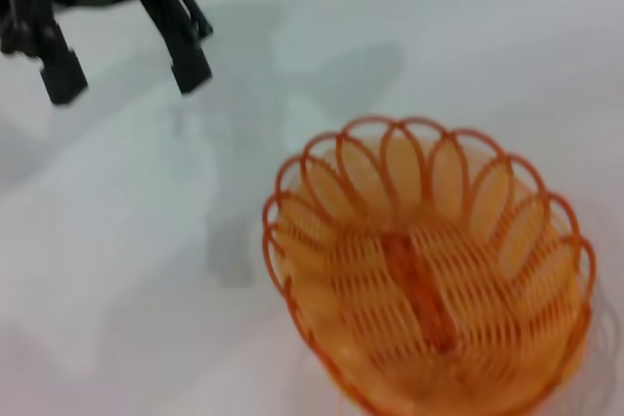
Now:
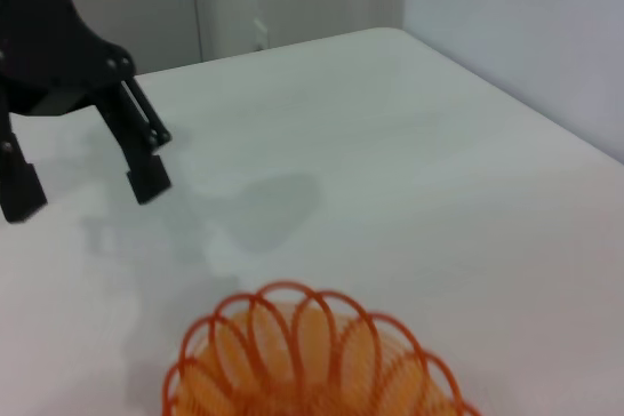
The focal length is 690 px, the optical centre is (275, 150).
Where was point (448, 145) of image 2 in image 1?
out of view
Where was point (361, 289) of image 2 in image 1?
[447, 124]
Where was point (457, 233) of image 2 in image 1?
[541, 59]
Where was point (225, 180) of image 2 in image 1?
[301, 48]
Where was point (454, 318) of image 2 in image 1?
[543, 135]
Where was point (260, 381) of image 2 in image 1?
[355, 207]
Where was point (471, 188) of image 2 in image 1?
[552, 14]
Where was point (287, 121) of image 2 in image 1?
out of view
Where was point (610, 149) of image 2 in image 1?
out of view
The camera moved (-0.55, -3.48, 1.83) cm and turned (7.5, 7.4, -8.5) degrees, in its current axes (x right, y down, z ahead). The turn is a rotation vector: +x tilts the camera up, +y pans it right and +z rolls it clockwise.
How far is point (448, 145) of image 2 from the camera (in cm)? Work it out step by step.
In image 1: out of view, so can't triangulate
Depth ≈ 60.2 cm
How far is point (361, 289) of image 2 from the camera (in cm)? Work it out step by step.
In image 1: (447, 124)
Lens distortion: small
With the camera's turn undone = (447, 124) rotated by (-7.5, -7.4, 8.5) degrees = (351, 233)
Shift in y = 233 - 289 = -56 px
Pixels from centre = 233 - 150 = 83 px
Depth = (focal length × move down - pixels from centre × move ahead) / shift = (690 × (-3.48) - 83 × 1.83) / (-56) = (-2401.2 - 151.89) / (-56) = -2553.09 / (-56) = 45.6 cm
